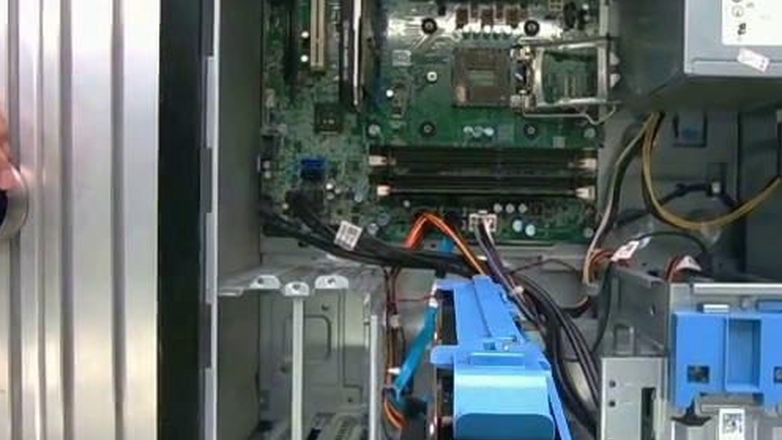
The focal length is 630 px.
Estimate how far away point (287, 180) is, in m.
0.451
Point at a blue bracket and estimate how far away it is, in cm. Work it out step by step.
Pixel: (773, 350)
Opposite edges: (755, 308), (756, 396)
Apparent span = √((756 − 755)² + (396 − 308)²) = 88 px
True span ≈ 4.3 cm
Depth = focal length × true span / apparent span = 630 × 4.3 / 88 = 30.8 cm
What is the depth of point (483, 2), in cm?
45.3
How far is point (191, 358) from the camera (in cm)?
29.9
